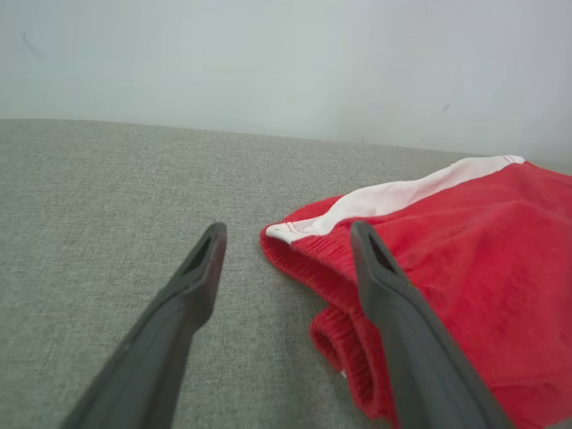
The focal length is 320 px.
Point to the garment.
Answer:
(503, 255)

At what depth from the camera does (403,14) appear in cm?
37.2

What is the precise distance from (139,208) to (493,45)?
492 mm

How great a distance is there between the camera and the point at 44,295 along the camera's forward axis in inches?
5.26

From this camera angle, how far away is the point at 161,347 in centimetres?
6.6

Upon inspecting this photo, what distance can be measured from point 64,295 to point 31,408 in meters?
0.045

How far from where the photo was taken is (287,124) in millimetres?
439

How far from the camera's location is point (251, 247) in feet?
0.567

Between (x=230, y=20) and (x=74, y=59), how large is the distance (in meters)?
0.185

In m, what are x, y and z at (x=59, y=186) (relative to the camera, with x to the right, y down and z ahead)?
(-0.139, -0.017, 0.187)

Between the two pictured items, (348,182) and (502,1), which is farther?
(502,1)

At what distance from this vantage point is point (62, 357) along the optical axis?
0.117 meters

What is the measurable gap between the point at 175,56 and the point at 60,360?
13.70 inches

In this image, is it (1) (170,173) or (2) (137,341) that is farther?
(1) (170,173)

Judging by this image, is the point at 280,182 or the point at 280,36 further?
the point at 280,36

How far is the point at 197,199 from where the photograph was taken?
197 mm

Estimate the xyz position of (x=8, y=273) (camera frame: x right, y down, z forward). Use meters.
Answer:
(-0.127, 0.027, 0.139)

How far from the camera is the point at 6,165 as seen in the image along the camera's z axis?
198 mm
